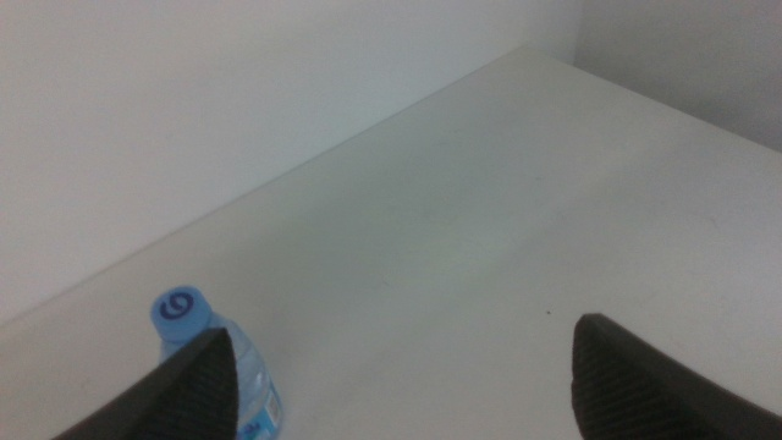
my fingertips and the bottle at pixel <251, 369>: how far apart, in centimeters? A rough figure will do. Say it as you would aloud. Twenty-nine centimetres
